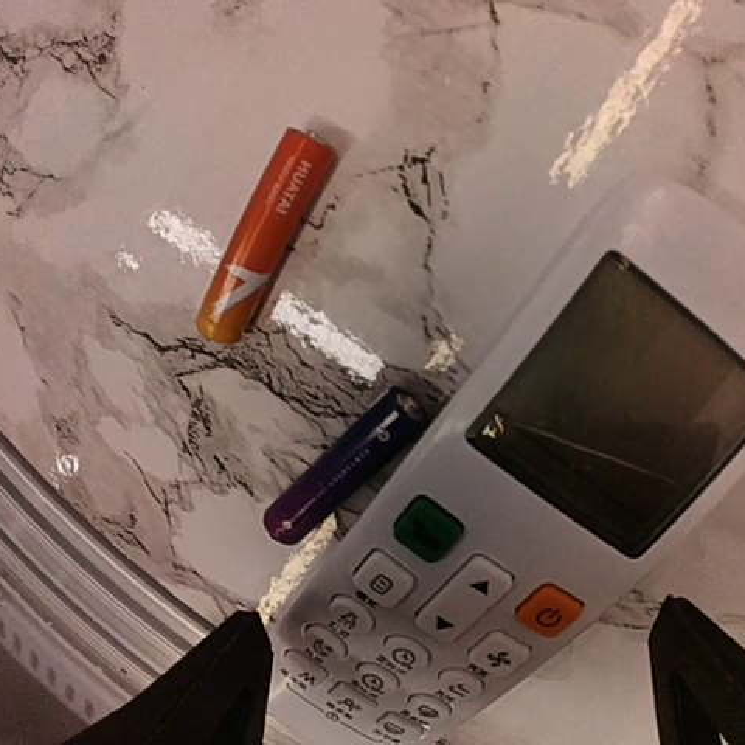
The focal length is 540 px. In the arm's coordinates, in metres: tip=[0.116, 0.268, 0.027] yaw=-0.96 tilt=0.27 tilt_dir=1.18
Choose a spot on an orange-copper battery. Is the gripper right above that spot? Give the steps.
Orange-copper battery: at (301, 162)
Where the gripper would land: (462, 636)
Error right in the image ~ -0.028 m
Error up in the image ~ 0.087 m
Image right, in the arm's axes = (cos(yaw), sin(yaw)) = (cos(-0.96), sin(-0.96)) = (0.574, -0.819)
Image up, in the arm's axes = (-sin(yaw), cos(yaw)) = (0.819, 0.574)
Move = error right * image right + error up * image up = -0.028 * (0.574, -0.819) + 0.087 * (0.819, 0.574) = (0.055, 0.073) m
New position = tip + move = (0.116, 0.268) + (0.055, 0.073) = (0.171, 0.341) m
Length of the move = sqrt(0.055**2 + 0.073**2) = 0.091 m
Lined up (within 0.02 m)? 0.091 >= 0.02, so no
